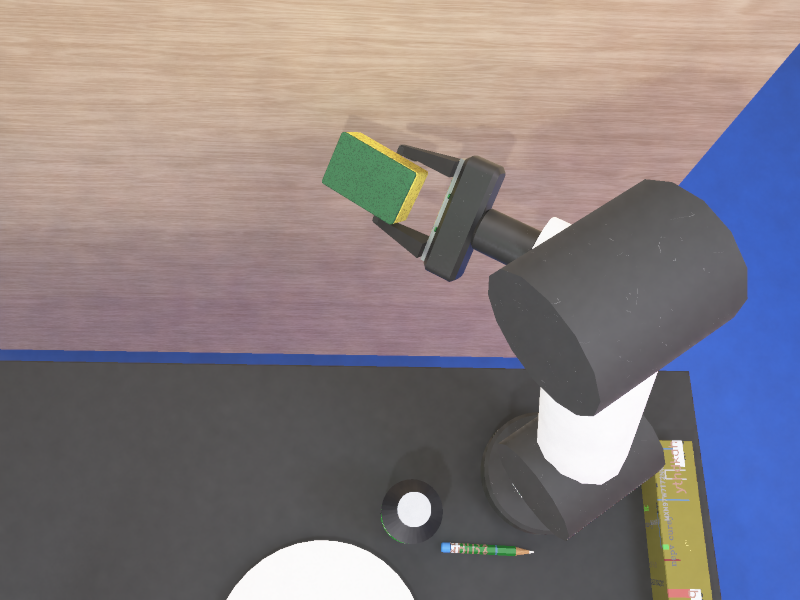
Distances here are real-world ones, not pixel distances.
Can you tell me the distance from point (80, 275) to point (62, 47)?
625 millimetres

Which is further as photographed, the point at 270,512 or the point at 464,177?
the point at 270,512

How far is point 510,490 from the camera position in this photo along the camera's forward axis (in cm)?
70.1

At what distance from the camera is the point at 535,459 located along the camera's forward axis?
0.544 metres

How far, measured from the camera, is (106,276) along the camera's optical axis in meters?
1.164

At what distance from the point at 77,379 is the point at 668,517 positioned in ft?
2.191

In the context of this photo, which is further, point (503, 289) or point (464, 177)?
point (464, 177)

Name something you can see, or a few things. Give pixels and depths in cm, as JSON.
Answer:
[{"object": "pencil", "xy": [482, 549], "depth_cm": 70.4}]

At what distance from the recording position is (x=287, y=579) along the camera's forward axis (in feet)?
2.256

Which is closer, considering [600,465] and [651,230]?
[651,230]

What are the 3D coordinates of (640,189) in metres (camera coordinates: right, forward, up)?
(0.138, 0.379, 0.063)

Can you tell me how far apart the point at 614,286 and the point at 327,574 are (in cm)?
49.6

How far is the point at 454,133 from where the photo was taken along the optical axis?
0.746 metres

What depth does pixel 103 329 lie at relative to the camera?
1463 millimetres

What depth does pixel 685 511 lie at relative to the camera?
0.692 meters

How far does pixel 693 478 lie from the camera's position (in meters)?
0.704

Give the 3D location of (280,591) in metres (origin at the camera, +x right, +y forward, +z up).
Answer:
(-0.124, 0.686, -0.302)

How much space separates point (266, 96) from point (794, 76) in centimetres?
190.4
